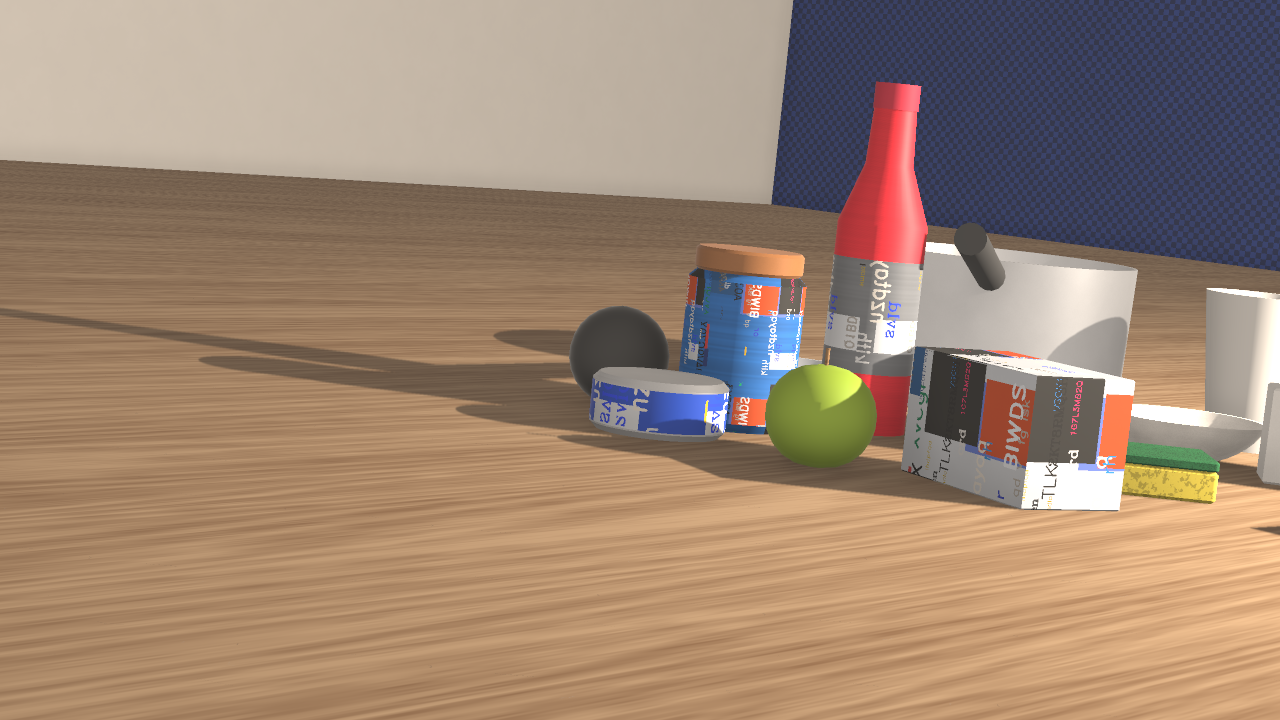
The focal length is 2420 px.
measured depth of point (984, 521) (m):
1.29
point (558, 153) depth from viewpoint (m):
5.09
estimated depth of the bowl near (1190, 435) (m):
1.61
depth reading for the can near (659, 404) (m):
1.46
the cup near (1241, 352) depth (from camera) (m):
1.71
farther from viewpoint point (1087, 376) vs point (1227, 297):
point (1227, 297)
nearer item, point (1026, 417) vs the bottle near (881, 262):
point (1026, 417)
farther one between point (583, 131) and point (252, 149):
point (583, 131)
